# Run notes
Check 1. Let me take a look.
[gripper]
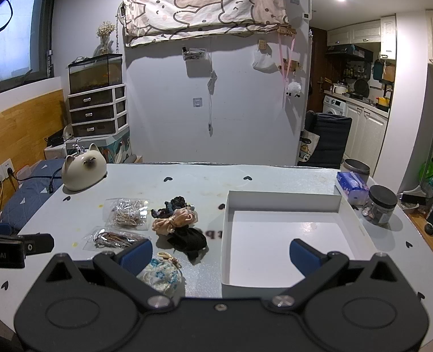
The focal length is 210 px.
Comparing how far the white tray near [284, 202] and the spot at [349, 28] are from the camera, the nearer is the white tray near [284, 202].
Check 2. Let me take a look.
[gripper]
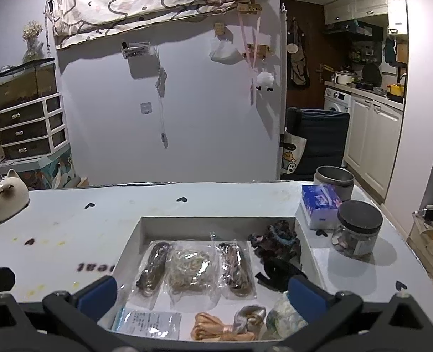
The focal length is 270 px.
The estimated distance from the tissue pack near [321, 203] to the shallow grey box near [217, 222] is 0.23 m.
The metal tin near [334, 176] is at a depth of 0.69 m.
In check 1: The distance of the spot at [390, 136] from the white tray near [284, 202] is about 1.81 m.
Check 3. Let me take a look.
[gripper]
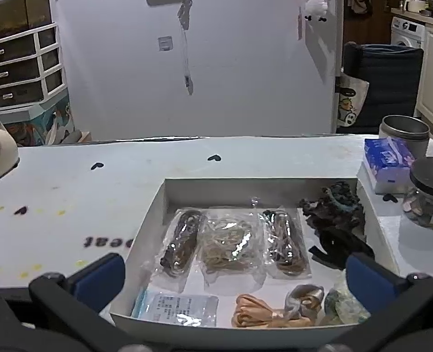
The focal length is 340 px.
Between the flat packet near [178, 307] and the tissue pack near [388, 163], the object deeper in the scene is the tissue pack.
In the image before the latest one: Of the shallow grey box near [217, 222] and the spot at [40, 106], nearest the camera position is the shallow grey box near [217, 222].
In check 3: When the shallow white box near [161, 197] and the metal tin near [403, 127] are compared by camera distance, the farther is the metal tin.
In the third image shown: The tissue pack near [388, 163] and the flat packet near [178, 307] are 0.41 m apart.
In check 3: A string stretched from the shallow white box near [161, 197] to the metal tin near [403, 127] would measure 0.53 m.
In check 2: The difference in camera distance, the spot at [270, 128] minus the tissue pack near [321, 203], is 0.79 m.
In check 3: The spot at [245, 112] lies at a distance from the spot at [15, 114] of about 0.93 m.
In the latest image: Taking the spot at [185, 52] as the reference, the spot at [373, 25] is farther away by 1.63 m.
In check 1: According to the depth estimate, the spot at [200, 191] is 0.62 m from the camera.
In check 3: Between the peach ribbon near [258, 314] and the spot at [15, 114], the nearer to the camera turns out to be the peach ribbon near [258, 314].
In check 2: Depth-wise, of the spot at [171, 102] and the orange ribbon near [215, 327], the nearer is the orange ribbon near [215, 327].
